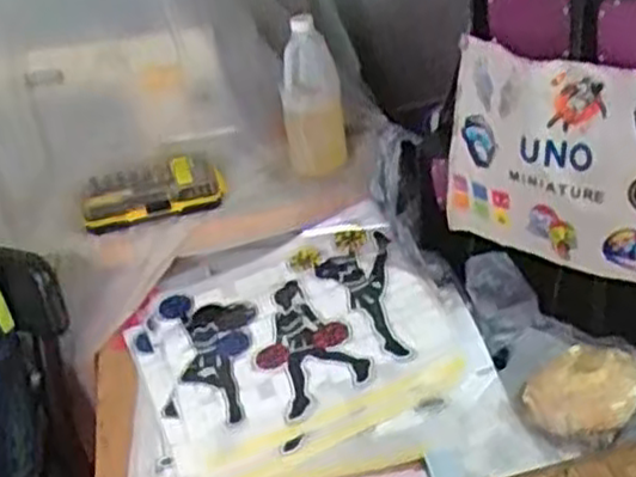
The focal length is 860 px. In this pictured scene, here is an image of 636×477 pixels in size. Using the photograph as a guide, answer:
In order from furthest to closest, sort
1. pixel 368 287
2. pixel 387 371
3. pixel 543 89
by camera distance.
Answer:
pixel 368 287 > pixel 387 371 > pixel 543 89

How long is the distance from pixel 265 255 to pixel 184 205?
0.462 feet

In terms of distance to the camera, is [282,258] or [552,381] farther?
[282,258]

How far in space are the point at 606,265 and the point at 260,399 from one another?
450 millimetres

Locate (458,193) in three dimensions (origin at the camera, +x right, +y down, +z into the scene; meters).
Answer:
(0.178, -0.058, 1.087)

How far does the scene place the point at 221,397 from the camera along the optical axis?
3.564 ft

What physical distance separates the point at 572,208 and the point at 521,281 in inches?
5.58

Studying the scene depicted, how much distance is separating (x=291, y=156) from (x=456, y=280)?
339 millimetres

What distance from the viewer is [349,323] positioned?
44.64 inches

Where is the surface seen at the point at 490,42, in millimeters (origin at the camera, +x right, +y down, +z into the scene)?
(192, -218, 949)

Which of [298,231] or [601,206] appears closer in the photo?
[601,206]

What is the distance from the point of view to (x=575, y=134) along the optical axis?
0.938 metres

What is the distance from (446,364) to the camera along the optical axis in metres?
1.055

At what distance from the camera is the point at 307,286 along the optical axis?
1.212 m

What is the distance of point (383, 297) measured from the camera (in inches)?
45.57

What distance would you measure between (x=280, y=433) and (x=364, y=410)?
0.102 meters

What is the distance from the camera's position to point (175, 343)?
118.4 cm

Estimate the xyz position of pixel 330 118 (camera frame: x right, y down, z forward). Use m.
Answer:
(0.019, -0.178, 1.286)

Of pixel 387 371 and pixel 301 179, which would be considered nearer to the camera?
pixel 387 371

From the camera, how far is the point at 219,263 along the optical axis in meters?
1.266

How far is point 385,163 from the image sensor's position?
123.4cm

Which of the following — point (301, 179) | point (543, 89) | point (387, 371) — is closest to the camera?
point (543, 89)

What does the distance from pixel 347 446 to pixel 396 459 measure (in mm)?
59
